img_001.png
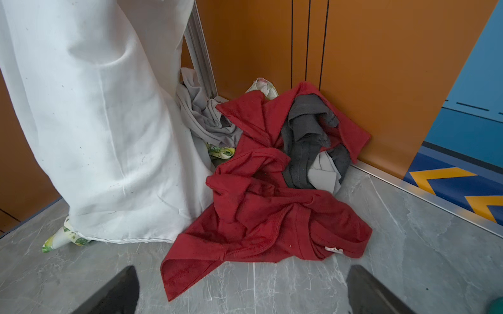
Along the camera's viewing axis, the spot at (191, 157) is 33.4 cm out.
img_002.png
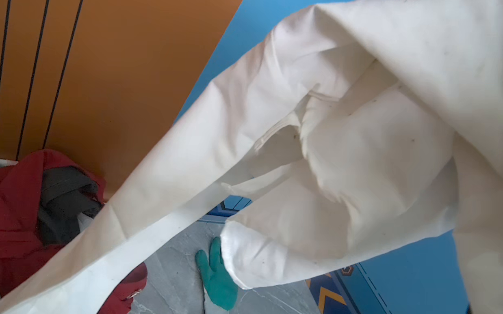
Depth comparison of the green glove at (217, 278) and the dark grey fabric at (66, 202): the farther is the green glove.
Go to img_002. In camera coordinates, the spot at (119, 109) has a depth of 46.8 cm.
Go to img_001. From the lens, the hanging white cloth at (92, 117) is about 23.0 cm away.
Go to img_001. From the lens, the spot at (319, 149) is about 42.4 cm away.
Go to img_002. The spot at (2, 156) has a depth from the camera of 43.0 cm.
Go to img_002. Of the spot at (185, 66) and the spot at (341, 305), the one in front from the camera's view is the spot at (185, 66).
